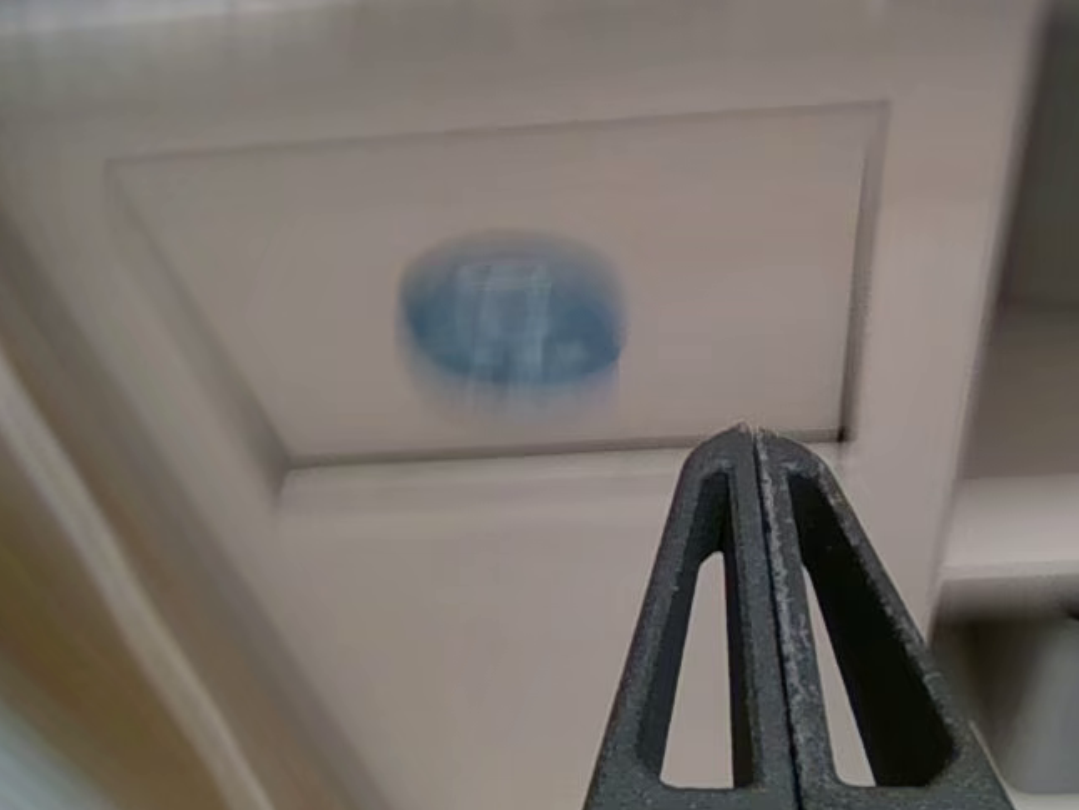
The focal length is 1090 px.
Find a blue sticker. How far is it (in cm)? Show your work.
Position in the image: (505, 294)
Edge pixels: (401, 316), (620, 316)
Span in pixels = 620 - 401 = 219 px
Real span: about 10.0 cm
Distance from the camera = focal length * real span / span in pixels = 1090 * 10.0 / 219 = 49.8 cm
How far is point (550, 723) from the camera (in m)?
0.784
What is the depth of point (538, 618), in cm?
68.0
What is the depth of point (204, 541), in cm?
59.4
